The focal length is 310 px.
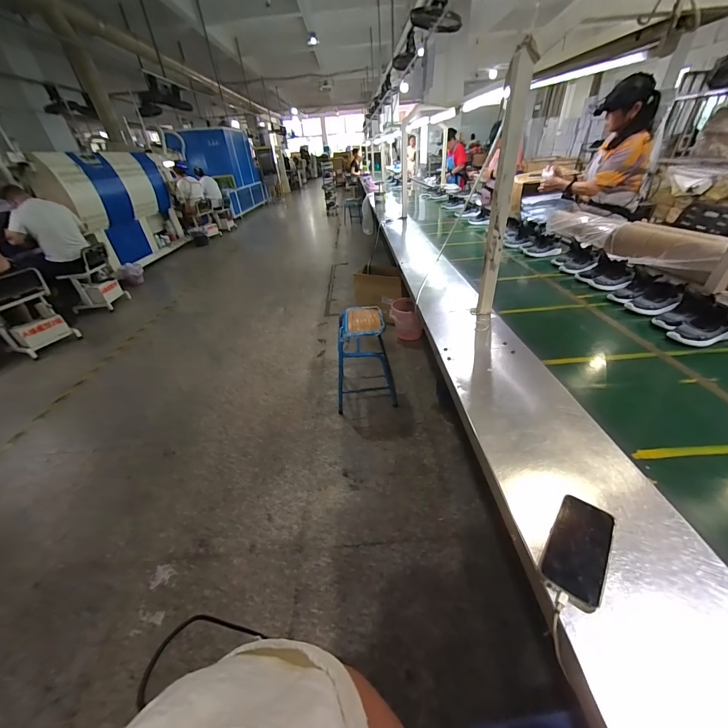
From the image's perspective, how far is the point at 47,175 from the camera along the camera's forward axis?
1695 mm

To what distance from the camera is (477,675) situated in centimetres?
87.5

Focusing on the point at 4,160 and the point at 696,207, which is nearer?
the point at 4,160

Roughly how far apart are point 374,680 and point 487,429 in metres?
0.822

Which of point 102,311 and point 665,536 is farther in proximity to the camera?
point 102,311

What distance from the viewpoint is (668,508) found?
1.663ft

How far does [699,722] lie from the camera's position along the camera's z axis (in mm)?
337

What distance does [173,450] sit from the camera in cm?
158.2

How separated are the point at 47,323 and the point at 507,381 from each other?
229.4 cm

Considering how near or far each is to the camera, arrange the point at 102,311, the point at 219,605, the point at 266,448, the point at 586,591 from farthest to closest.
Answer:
the point at 102,311
the point at 266,448
the point at 219,605
the point at 586,591

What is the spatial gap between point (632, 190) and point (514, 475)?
1.742 m

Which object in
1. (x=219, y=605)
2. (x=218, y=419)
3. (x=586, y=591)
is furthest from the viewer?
(x=218, y=419)

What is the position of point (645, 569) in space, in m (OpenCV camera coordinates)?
(0.416, 0.303, 0.452)

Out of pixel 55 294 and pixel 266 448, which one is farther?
pixel 55 294

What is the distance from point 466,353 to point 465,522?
27.29 inches

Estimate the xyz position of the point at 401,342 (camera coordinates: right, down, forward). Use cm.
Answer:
(25.7, -14.6, 207.5)

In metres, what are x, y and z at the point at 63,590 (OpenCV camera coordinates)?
(-1.224, 0.922, 1.246)

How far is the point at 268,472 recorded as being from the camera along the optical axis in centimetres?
142.2

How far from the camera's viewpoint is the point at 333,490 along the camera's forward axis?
1.341 meters

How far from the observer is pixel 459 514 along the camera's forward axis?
1202 millimetres

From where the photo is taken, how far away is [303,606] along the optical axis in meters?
1.006

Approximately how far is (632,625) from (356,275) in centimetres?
198.7

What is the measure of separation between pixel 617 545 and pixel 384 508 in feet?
2.903
